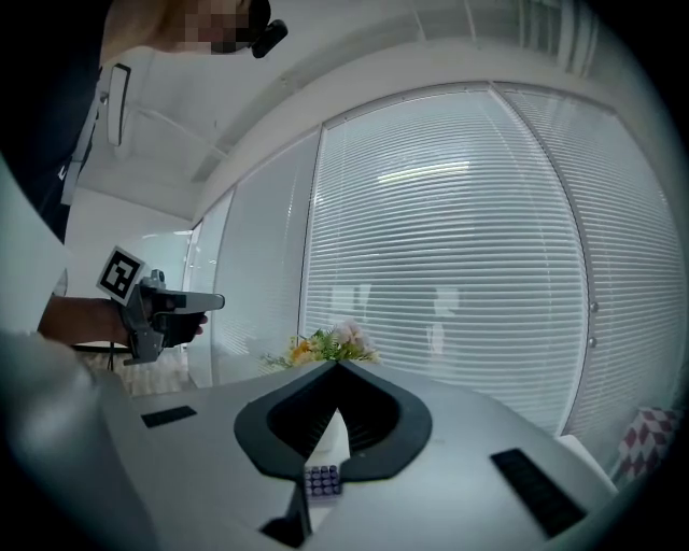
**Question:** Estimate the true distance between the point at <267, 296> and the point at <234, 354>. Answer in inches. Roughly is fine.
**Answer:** Approx. 22 inches

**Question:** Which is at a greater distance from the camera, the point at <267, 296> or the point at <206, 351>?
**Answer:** The point at <206, 351>

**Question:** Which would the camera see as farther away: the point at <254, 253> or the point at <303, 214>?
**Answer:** The point at <254, 253>

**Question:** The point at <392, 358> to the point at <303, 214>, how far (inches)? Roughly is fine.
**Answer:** Approx. 29 inches

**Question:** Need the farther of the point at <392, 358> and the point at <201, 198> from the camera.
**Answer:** The point at <201, 198>

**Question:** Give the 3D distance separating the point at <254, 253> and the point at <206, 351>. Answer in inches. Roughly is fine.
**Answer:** Approx. 44 inches

